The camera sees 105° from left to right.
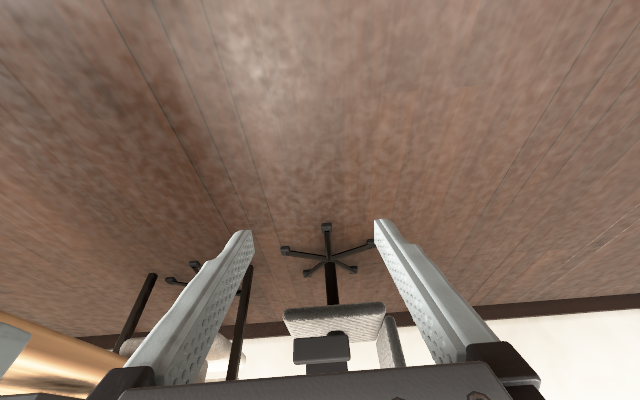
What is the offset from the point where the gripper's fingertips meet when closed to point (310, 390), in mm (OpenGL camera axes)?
(2, -15, 115)

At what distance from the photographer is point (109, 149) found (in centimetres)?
98.5

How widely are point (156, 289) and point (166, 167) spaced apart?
1.26 m

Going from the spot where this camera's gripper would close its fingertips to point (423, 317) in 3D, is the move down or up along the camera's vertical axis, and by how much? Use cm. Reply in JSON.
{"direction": "down", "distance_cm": 1.8}

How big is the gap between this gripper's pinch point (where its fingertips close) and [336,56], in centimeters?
78.7

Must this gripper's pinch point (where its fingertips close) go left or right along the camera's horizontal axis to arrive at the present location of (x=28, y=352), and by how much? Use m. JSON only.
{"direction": "left", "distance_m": 0.448}

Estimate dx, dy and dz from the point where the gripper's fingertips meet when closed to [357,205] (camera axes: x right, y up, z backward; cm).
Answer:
(20.1, -0.5, -113.1)

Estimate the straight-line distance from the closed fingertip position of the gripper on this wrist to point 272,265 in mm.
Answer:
1613

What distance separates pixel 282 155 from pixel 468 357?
3.368 feet

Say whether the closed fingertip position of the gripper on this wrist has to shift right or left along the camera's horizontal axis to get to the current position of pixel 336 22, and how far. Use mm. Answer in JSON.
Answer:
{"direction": "right", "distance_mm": 52}

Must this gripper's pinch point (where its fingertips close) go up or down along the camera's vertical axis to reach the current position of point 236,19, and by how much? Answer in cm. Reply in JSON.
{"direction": "up", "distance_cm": 53.9}

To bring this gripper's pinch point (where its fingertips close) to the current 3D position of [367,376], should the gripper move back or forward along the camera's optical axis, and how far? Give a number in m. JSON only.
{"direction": "back", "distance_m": 0.113}

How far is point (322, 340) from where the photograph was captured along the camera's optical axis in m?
1.02

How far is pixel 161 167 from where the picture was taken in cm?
106.0

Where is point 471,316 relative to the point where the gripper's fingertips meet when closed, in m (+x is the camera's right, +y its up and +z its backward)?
(0.053, -0.013, 0.087)

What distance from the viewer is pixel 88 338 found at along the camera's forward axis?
8.139 feet

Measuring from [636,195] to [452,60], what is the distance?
4.831 feet

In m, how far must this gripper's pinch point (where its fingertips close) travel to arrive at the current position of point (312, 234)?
1.31

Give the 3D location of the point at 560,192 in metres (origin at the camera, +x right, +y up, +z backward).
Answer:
(1.269, 0.040, -1.307)

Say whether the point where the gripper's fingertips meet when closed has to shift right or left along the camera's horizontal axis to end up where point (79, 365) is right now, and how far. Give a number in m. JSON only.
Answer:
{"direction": "left", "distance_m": 0.440}
